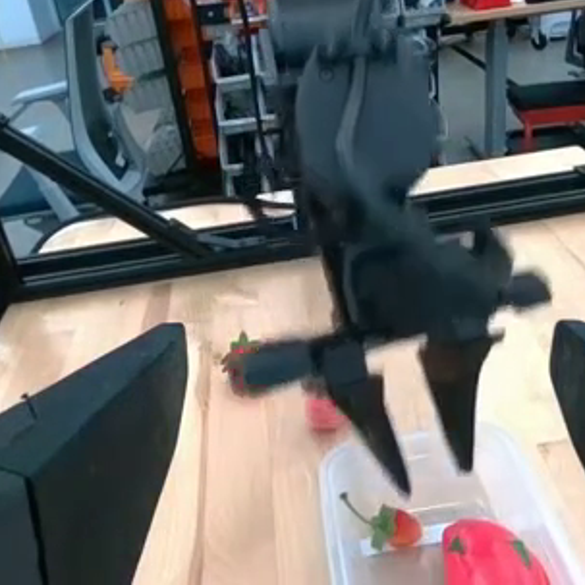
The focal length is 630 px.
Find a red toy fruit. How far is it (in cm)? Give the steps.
Position in the image: (487, 557)
Endpoints: (445, 552), (528, 552)
Span in the image = 528 − 445 = 83 px
Actual span ≈ 4.2 cm
Depth = focal length × actual span ÷ span in the image = 630 × 4.2 ÷ 83 = 31.9 cm
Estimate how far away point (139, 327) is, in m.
0.618
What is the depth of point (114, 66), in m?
2.638
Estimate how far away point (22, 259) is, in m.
0.725
